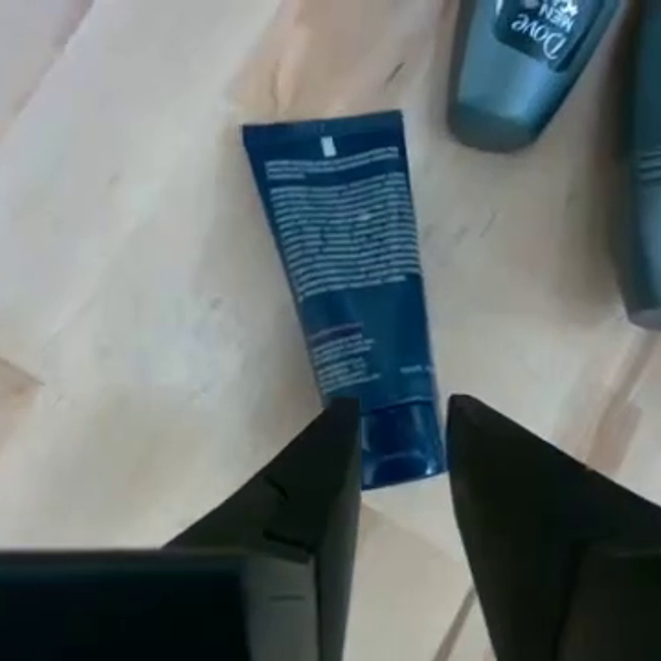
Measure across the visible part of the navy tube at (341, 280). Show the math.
Actual size ≈ 9.6 cm
Edge pixels: (321, 121), (369, 487)
Apparent size = √((369 − 321)² + (487 − 121)²) = 369 px
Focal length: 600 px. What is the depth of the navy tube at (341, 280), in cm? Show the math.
Distance from the camera = focal length × actual size / apparent size = 600 × 9.6 / 369 = 15.6 cm
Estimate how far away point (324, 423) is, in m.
0.09
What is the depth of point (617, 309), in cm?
18.0
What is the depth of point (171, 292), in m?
0.16
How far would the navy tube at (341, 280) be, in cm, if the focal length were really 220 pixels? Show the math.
Distance from the camera = focal length × actual size / apparent size = 220 × 9.6 / 369 = 5.7 cm
